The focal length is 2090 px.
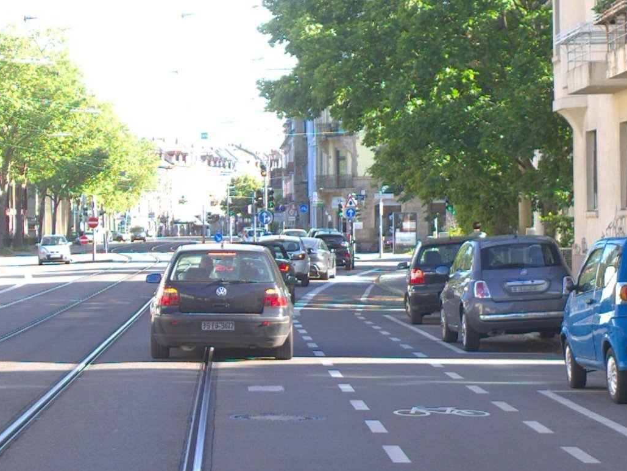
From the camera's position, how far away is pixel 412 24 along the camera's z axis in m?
45.2

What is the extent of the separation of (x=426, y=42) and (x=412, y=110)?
1.94m

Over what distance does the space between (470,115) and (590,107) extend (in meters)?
4.12

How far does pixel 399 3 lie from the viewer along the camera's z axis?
150 feet

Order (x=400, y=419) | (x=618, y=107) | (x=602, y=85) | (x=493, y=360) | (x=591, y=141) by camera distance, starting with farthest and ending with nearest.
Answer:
(x=591, y=141), (x=618, y=107), (x=602, y=85), (x=493, y=360), (x=400, y=419)

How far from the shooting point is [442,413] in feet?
58.5

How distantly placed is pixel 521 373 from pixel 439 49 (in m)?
21.7

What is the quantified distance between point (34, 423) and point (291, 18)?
102ft

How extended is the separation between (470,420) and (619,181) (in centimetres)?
2226

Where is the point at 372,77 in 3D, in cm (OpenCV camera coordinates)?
(126, -334, 4445)

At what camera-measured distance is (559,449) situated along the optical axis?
49.5ft

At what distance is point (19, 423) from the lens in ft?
55.7

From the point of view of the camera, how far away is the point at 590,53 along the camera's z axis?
132ft

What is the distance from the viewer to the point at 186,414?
17.6m

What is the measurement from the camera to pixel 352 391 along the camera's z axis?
2019 centimetres

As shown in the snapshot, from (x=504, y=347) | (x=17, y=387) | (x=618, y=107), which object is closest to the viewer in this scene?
(x=17, y=387)

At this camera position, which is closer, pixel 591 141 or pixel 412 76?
pixel 591 141

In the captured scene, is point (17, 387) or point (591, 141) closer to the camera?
point (17, 387)

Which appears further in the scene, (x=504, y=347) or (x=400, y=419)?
(x=504, y=347)

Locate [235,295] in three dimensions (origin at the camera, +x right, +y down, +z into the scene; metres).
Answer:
(-0.89, 0.69, 23.98)

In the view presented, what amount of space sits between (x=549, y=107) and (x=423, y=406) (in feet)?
79.1

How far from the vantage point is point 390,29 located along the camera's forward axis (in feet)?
149

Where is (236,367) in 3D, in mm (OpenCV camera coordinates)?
(-866, 1476, 23466)
